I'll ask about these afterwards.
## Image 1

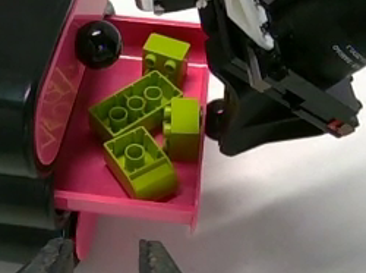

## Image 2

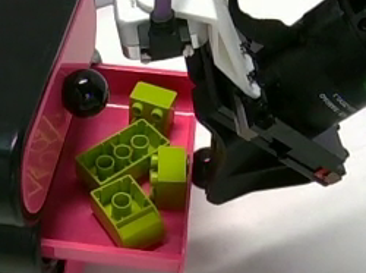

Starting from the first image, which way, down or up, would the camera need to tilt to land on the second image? Up.
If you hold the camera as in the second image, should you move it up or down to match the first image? Down.
